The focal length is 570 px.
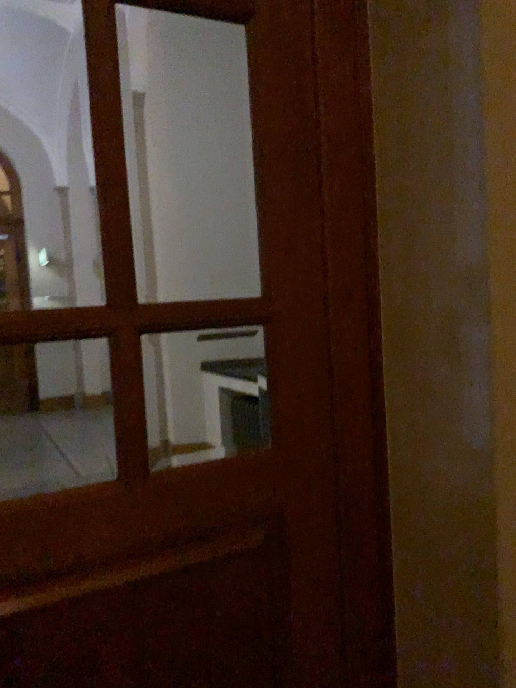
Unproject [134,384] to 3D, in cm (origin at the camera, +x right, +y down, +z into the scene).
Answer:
(-27, 10, 124)

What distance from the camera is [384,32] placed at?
1362 mm

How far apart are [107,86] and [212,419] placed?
3.87 meters

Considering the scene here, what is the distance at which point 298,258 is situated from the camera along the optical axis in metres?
1.40

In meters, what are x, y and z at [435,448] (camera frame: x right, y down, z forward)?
(0.41, 0.26, 1.33)

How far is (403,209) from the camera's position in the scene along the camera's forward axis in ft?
4.48

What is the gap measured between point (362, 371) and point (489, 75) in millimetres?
717

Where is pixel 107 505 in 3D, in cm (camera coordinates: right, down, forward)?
(-32, 36, 121)

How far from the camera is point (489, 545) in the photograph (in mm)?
1209

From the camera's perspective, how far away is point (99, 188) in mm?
1171

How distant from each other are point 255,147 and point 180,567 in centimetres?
98

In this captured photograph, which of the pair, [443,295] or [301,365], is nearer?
[443,295]

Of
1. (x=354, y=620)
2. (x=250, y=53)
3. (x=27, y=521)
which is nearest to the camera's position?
(x=27, y=521)

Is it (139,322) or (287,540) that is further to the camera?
(287,540)

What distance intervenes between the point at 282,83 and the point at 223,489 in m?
0.97

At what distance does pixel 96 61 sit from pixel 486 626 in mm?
1463

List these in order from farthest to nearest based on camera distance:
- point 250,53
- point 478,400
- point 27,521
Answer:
point 250,53 > point 478,400 > point 27,521

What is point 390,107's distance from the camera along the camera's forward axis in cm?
137

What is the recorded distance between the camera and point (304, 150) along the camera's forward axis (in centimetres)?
140

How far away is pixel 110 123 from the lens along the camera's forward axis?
119cm

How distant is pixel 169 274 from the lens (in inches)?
195

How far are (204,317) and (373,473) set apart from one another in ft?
2.07

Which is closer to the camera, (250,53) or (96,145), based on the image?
(96,145)
